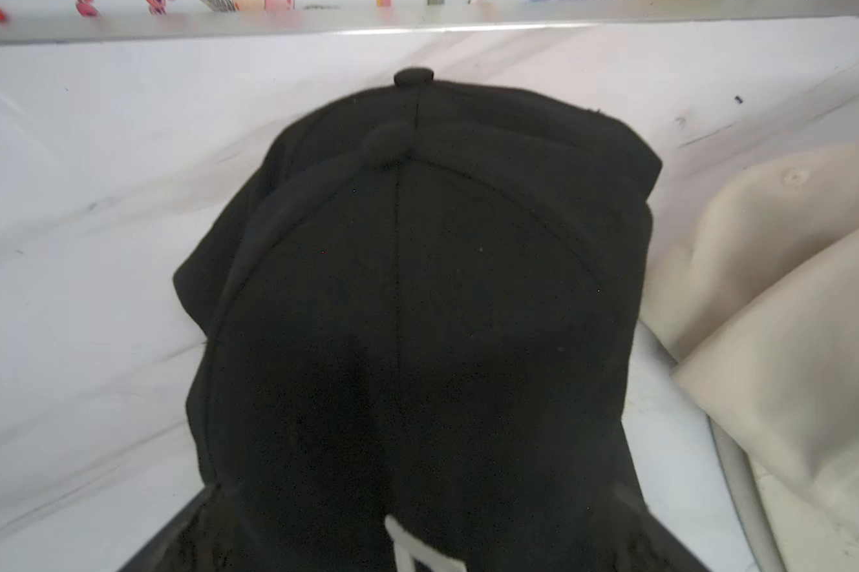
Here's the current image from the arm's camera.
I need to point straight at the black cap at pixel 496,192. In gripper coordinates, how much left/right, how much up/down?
right: 2.2 centimetres, up: 5.1 centimetres
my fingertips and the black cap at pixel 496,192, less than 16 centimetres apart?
yes
